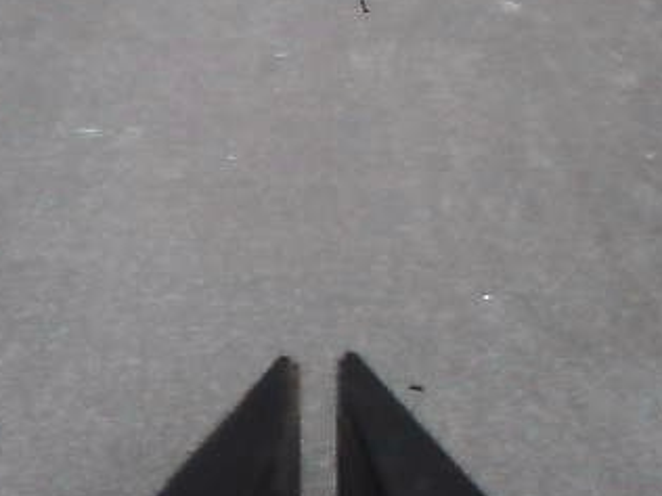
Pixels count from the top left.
Depth reading at the point at (547, 139)? (Unit: mm) A rough figure will do.
Answer:
382
Now determine: the point at (522, 174) or the point at (512, 352), which is farther from the camera?
Answer:
point at (522, 174)
How much distance lies between the point at (424, 68) and the point at (598, 312), point to point? (Unit: mm) A rough figure will do.
Answer:
158
How far away does the point at (652, 24) sit from the point where this was shot? (Unit: mm) A rough figure will do.
Answer:
477
Kindly provide the distance between the point at (522, 174) and the point at (512, 352). (Unit: mm) A rough figure will do.
Answer:
96
Give me the depth of the point at (424, 68). (Unit: mm) A rough figure will do.
Answer:
420
Estimate the true distance between the point at (652, 24) and the point at (172, 128). (Unit: mm) A rough figure will do.
Answer:
260
How far into the scene is the point at (172, 128), counting from the camera? (Unit: mm) A rough figure will do.
Answer:
364
